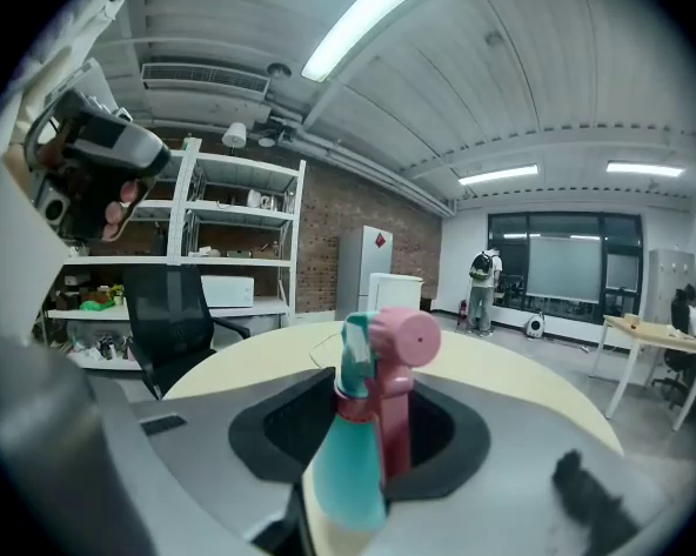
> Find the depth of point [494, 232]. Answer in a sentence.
The range from the camera to point [494, 232] is 11.4 feet.
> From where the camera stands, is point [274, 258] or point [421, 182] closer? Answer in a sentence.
The nearer to the camera, of point [274, 258] and point [421, 182], is point [274, 258].
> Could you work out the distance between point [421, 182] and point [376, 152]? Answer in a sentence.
A straight line from point [421, 182] to point [376, 152] would be 4.3 feet long.
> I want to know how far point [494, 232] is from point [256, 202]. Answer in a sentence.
The segment joining point [494, 232] and point [256, 202] has a length of 15.9 feet.
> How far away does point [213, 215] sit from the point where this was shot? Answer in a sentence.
From where the picture was taken, point [213, 215] is about 4.7 feet away.
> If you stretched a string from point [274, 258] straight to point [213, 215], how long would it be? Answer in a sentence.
The estimated distance from point [213, 215] to point [274, 258] is 2.4 feet.
